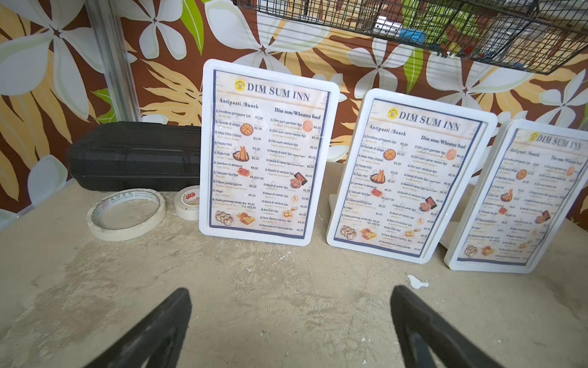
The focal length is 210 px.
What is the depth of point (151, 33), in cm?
44.9
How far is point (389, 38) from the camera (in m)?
0.341
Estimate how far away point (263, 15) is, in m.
0.434
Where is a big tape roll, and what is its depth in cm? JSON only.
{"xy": [127, 213], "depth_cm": 31.1}
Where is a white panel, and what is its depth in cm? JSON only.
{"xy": [205, 143], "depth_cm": 26.4}
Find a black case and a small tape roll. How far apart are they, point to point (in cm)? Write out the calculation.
Black case: pixel (133, 155), depth ≈ 31.9 cm
Small tape roll: pixel (187, 204), depth ≈ 32.1 cm
Offset in the image plane ≈ 10.9 cm
Depth offset = 32.1 − 31.9 = 0.2 cm
Total distance = √(offset in the image plane² + depth offset²) = √(10.9² + 0.2²) = 10.9 cm
